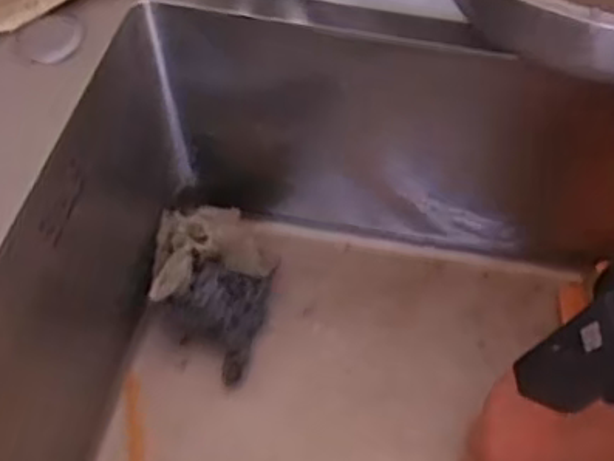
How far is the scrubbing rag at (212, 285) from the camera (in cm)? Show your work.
Opposite edges: (228, 208), (228, 387)
Physical span ≈ 11.5 cm
Apparent span = 387 - 208 = 179 px
Focal length ≈ 870 px
Depth = focal length · physical span / apparent span = 870 · 11.5 / 179 = 55.9 cm
